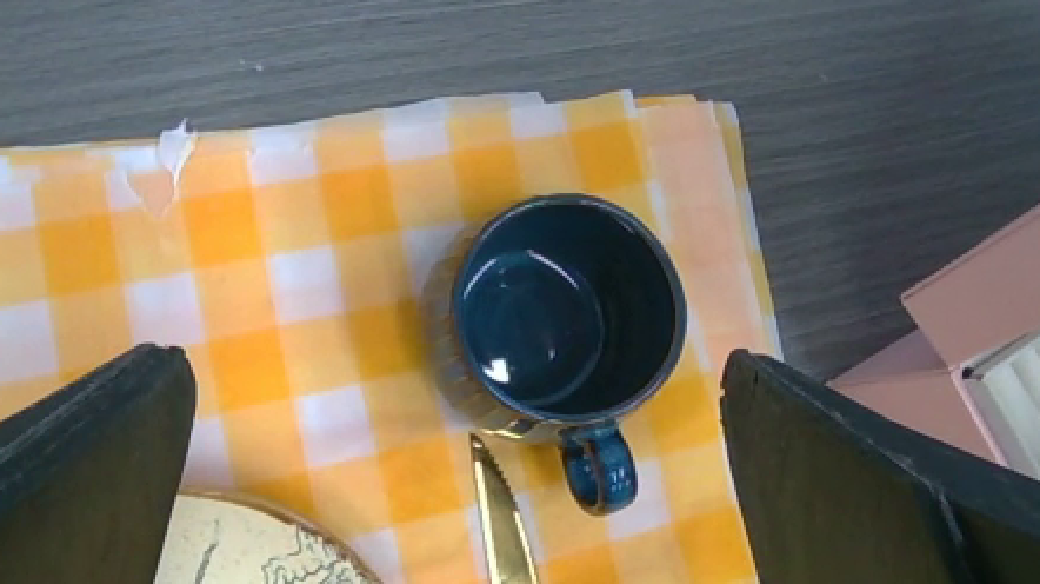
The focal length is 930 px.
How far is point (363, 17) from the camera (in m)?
0.364
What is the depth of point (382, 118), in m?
0.354
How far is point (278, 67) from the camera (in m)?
0.353
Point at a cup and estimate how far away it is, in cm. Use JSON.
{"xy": [554, 302], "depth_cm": 34.7}
